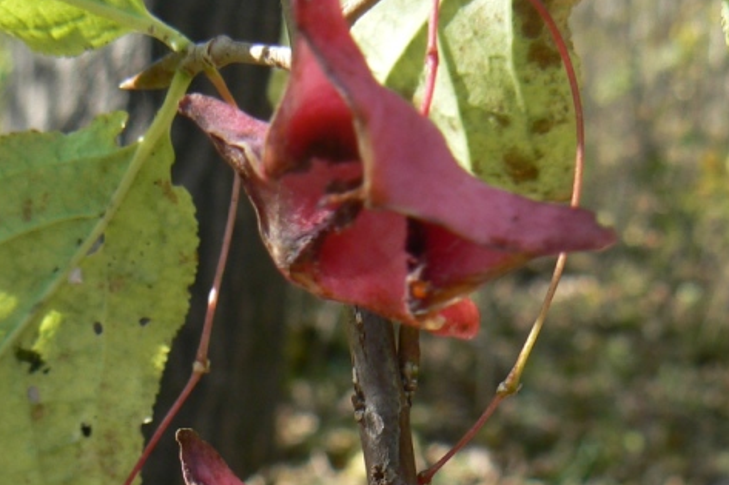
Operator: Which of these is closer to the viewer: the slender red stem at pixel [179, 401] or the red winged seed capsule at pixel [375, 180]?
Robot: The red winged seed capsule.
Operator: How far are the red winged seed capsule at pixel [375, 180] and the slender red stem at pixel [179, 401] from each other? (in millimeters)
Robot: 28 millimeters.
